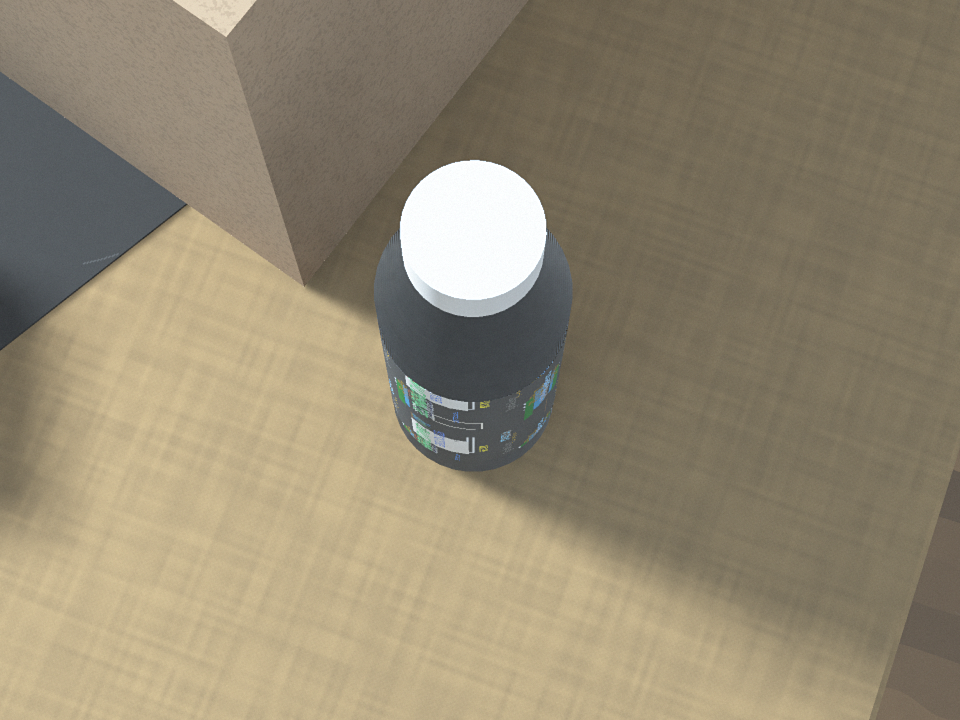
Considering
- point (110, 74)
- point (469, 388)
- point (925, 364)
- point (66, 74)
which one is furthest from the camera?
point (925, 364)

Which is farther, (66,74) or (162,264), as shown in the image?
(162,264)

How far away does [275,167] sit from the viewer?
0.434m

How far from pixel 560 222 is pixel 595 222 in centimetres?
1.0

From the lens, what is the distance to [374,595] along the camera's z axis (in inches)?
19.76

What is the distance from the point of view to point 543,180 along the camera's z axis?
532 mm

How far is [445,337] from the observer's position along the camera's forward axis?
398 mm

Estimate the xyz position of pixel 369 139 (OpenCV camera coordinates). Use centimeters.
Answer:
(-2.9, -5.9, 48.8)

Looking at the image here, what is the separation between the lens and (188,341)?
0.520 metres

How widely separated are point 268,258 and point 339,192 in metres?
0.038

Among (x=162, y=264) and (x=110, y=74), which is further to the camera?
(x=162, y=264)

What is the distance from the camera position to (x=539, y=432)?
50.3 centimetres

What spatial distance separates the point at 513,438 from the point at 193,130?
11.4cm

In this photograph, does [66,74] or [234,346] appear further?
[234,346]

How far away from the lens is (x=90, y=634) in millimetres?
499

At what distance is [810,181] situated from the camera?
53.2cm

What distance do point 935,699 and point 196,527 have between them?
1042mm

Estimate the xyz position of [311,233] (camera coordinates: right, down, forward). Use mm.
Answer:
(-45, -34, 495)

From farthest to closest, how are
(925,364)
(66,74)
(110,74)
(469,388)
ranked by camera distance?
(925,364) > (66,74) > (110,74) > (469,388)

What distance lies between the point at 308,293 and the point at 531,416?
0.090 m

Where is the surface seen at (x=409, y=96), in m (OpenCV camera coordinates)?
(-0.019, -0.071, 0.496)

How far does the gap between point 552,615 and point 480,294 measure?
0.154 metres

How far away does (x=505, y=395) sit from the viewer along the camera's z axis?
42.7cm
